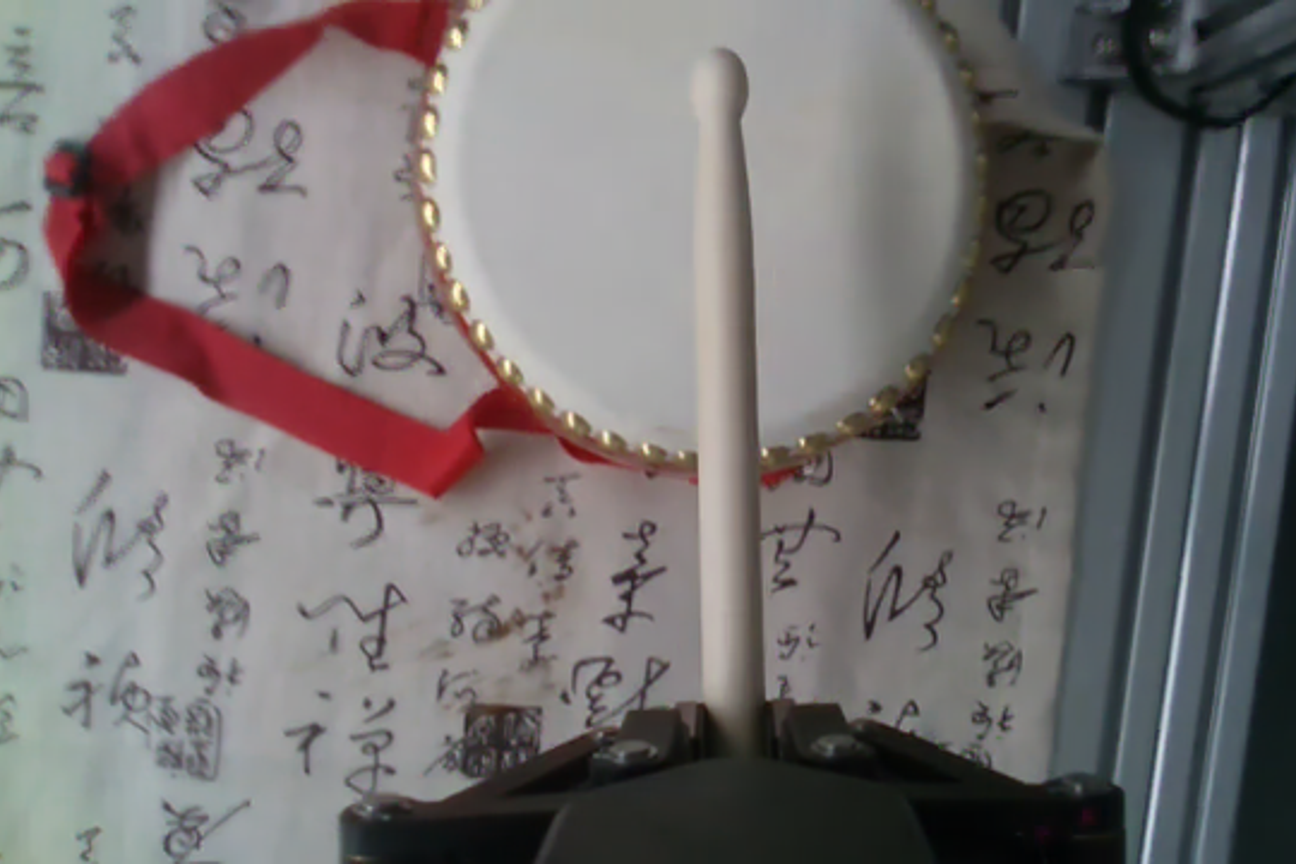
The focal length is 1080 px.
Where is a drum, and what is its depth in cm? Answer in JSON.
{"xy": [558, 157], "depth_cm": 30.0}
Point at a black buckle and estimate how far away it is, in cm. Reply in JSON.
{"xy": [66, 176], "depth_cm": 39.0}
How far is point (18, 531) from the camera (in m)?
0.413
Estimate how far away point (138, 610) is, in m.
0.418
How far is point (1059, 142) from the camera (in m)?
0.412
